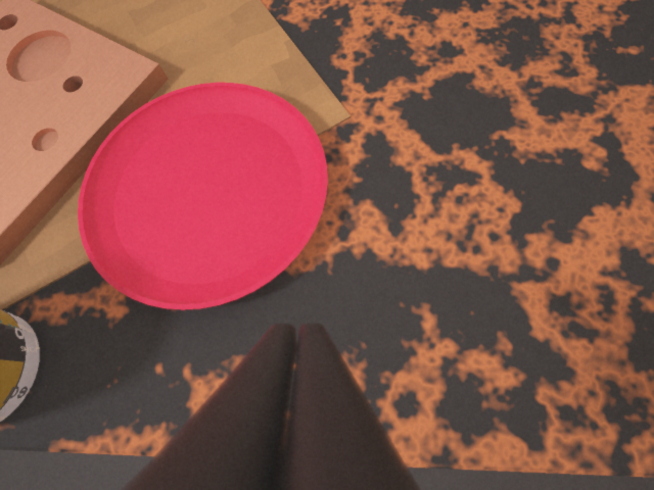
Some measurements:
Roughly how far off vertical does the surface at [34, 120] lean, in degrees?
~90 degrees
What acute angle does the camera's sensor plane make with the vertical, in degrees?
~69 degrees
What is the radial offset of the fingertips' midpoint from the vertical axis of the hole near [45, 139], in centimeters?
~23 centimetres
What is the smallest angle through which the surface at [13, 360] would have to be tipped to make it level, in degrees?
~84 degrees
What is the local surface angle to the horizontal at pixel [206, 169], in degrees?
~0 degrees
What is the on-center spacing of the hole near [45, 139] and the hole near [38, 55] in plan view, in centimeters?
~8 centimetres
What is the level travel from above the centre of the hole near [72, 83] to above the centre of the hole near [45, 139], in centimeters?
~5 centimetres
